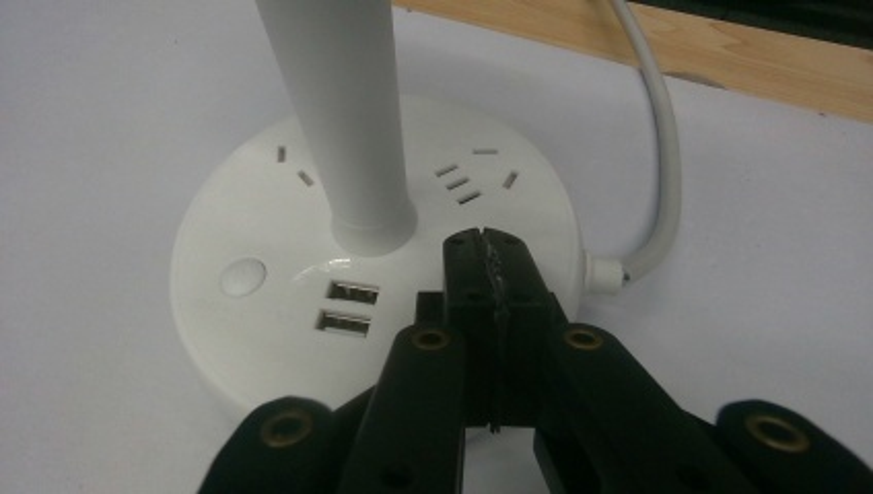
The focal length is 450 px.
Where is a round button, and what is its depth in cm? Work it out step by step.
Location: (243, 278)
Opposite edges: (220, 286), (264, 269)
Apparent size = √((264 - 220)² + (286 - 269)²) = 47 px
Actual size ≈ 1.2 cm
Distance = focal length × actual size / apparent size = 450 × 1.2 / 47 = 11.5 cm
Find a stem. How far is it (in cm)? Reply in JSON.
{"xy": [340, 114], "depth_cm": 8.6}
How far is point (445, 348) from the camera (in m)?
0.069
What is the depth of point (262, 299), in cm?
11.6
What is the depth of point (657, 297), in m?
0.146
